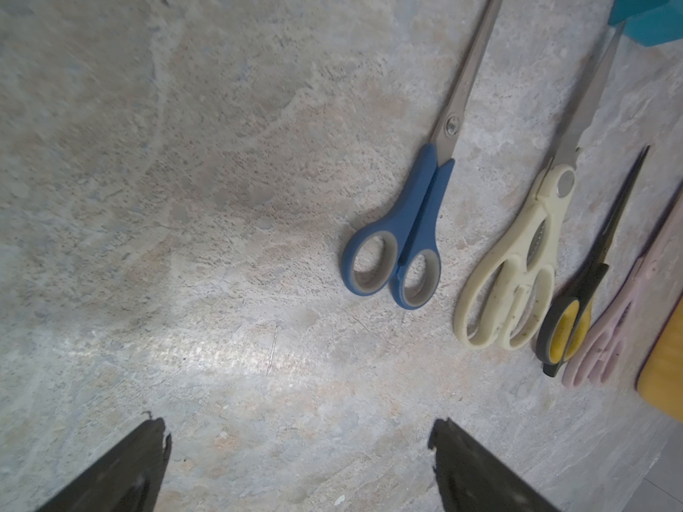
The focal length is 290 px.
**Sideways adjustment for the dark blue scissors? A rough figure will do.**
Roughly 54 mm to the right.

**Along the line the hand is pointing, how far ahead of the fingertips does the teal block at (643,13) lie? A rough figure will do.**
Roughly 136 mm.

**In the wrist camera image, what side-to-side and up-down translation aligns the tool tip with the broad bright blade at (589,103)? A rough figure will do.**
Adjust 174 mm to the right and 93 mm up.

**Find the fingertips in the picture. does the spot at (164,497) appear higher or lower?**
In the picture, the spot at (164,497) appears lower than the fingertips.

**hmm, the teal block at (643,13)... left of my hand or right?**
Right.

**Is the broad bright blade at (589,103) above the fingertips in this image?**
Yes.

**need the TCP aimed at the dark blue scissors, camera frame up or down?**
Move the hand up.

